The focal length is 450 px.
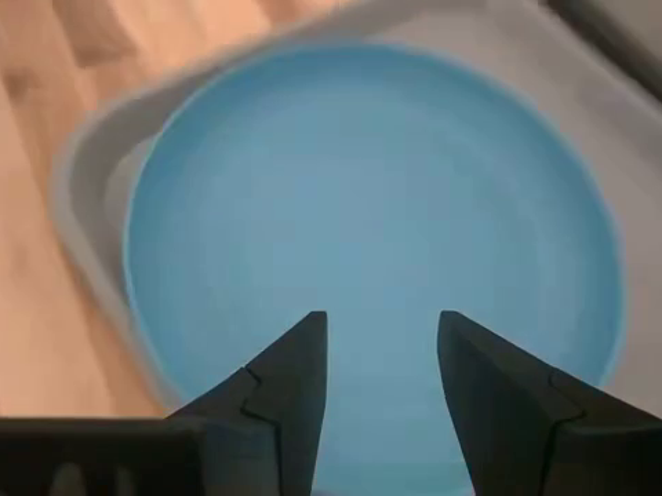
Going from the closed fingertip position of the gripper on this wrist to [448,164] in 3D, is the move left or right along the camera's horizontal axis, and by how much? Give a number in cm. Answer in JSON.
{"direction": "right", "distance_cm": 6.1}

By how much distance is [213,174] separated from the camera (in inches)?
10.17

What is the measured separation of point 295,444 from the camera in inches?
2.74

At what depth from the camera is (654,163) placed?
31.0 cm

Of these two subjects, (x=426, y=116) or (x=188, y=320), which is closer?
(x=188, y=320)

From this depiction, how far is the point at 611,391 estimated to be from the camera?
0.785ft

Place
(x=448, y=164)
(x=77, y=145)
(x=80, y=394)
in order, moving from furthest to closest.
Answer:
(x=448, y=164)
(x=77, y=145)
(x=80, y=394)

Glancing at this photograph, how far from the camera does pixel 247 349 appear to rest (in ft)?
0.739

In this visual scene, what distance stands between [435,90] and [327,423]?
20.9 cm

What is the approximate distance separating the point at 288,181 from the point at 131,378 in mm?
136

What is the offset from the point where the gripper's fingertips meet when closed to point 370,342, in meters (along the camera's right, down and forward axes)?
(0.007, 0.030, 0.127)

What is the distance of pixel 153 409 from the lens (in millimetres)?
211

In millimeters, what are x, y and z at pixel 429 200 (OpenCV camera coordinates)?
(60, -29, 273)

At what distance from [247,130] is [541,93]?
0.724 ft

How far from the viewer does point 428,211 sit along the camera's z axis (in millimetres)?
270

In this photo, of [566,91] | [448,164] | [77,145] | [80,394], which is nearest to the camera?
[80,394]

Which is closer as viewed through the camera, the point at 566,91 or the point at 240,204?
the point at 240,204

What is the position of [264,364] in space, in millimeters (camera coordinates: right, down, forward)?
(-11, 20, 76)

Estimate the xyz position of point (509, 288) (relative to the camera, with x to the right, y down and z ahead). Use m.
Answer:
(0.102, 0.023, 0.253)

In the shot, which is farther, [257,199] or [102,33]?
[102,33]

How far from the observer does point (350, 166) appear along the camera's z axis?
0.279 meters

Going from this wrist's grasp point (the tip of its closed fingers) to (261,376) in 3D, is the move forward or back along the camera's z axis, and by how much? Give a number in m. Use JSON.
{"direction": "back", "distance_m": 0.037}

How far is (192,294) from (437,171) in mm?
163

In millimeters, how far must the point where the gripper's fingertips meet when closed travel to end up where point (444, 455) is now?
137

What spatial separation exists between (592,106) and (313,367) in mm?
336

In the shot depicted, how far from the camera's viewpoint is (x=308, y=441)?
0.258 ft

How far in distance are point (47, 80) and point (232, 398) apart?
301mm
